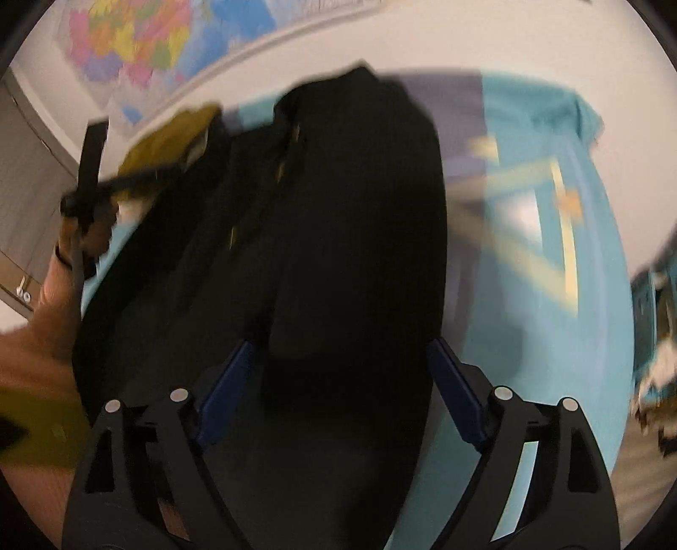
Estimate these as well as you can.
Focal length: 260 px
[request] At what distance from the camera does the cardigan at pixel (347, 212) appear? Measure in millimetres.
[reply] Approx. 144 millimetres.
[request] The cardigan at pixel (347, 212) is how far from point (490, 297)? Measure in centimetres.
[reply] Approx. 9.6 centimetres.
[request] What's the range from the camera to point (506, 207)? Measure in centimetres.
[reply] Approx. 15.9 centimetres.
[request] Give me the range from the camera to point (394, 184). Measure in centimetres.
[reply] Approx. 14.8 centimetres.
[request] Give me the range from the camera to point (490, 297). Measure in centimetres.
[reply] Approx. 13.2 centimetres.
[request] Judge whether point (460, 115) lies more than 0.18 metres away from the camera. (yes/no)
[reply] Yes.
